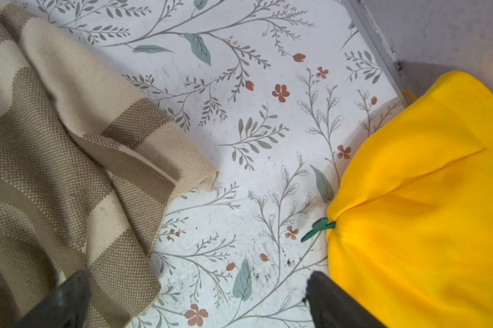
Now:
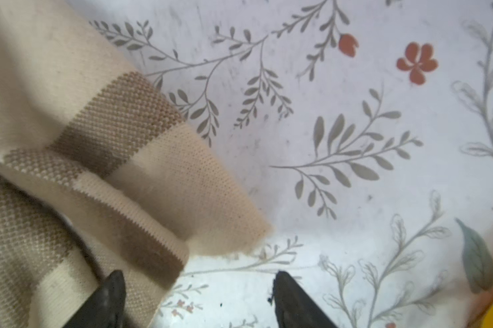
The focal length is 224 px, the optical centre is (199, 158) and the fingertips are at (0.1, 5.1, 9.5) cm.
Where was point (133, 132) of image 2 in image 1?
[147, 125]
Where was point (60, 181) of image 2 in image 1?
[111, 147]
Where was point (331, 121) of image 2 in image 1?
[246, 121]
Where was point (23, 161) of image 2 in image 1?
[92, 137]
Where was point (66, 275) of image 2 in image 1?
[110, 203]
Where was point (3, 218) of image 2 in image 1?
[83, 164]
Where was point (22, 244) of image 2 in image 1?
[91, 179]
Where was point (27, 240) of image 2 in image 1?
[93, 177]
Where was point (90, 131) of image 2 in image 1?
[122, 127]
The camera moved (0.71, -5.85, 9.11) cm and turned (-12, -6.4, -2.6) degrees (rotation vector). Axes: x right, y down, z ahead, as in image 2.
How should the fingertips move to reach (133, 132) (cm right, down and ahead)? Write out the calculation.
Same point in image 1: (147, 125)
Lens distortion: small
Without the rotation = (147, 125) rotated by (12, 6.4, 2.6) degrees = (173, 74)
Parallax in y = 74 − 132 = -58 px
Pixels from centre = 74 − 158 = -84 px
Depth = (focal length × move down − pixels from centre × move ahead) / parallax = (224 × (-5.85) − (-84) × 9.11) / (-58) = (-1310.4 − (-765.24)) / (-58) = -545.16 / (-58) = 9.4 cm
Right of the camera = (x − centre x) × depth / focal length = (133 − 199) × 9.4 / 224 = -2.8 cm
Down from the camera = (y − centre y) × depth / focal length = (132 − 158) × 9.4 / 224 = -1.1 cm
Offset = (right, down, depth) − fingertips = (-2.8, -1.1, 9.4) − (0.1, 5.1, 9.5) = (-2.9, -6.2, -0.1) cm
Between the fingers? no
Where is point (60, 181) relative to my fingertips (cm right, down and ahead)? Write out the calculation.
Same point in image 1: (111, 147)
Lens distortion: small
Without the rotation = (111, 147) rotated by (12, 6.4, 2.6) degrees = (138, 97)
Parallax in y = 97 − 181 = -84 px
Pixels from centre = 97 − 158 = -61 px
Depth = (focal length × move down − pixels from centre × move ahead) / parallax = (224 × (-5.85) − (-61) × 9.11) / (-84) = (-1310.4 − (-555.71)) / (-84) = -754.69 / (-84) = 9.0 cm
Right of the camera = (x − centre x) × depth / focal length = (60 − 199) × 9.0 / 224 = -5.6 cm
Down from the camera = (y − centre y) × depth / focal length = (181 − 158) × 9.0 / 224 = 0.9 cm
Offset = (right, down, depth) − fingertips = (-5.6, 0.9, 9.0) − (0.1, 5.1, 9.5) = (-5.7, -4.2, -0.5) cm
Between the fingers? no
